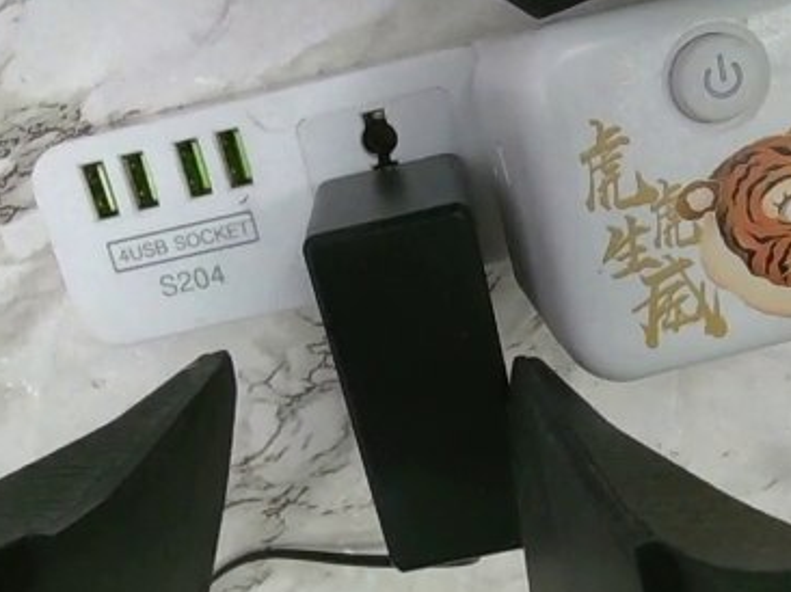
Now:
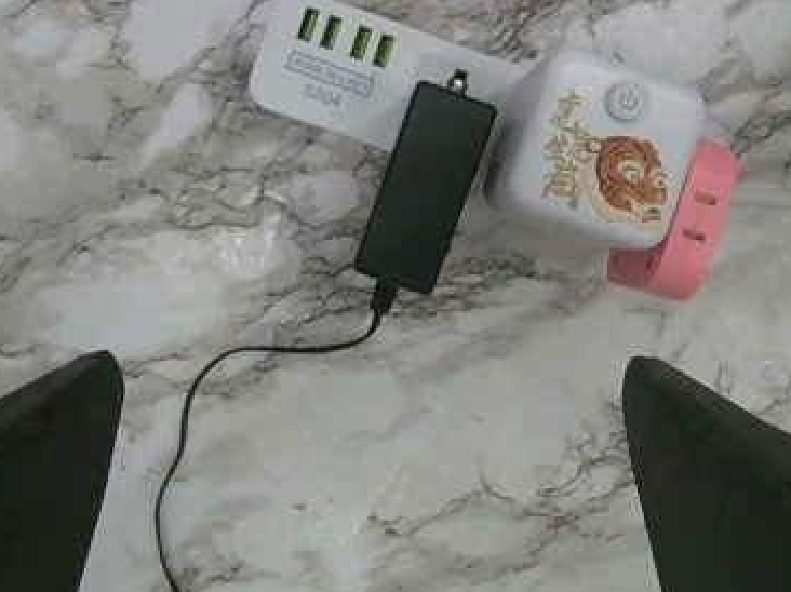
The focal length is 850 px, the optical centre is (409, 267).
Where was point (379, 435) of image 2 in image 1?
out of view
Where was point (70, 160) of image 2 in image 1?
out of view
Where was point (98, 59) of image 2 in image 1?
out of view
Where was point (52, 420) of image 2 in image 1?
on the gripper
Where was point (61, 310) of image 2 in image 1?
out of view
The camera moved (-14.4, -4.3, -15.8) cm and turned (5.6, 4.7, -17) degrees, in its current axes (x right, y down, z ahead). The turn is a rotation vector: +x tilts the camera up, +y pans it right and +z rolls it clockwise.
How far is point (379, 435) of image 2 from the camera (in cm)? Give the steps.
Match in image 1: out of view, so can't triangulate
Depth ≈ 37.8 cm
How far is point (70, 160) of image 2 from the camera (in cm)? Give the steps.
Match in image 1: out of view, so can't triangulate
Depth ≈ 36.5 cm
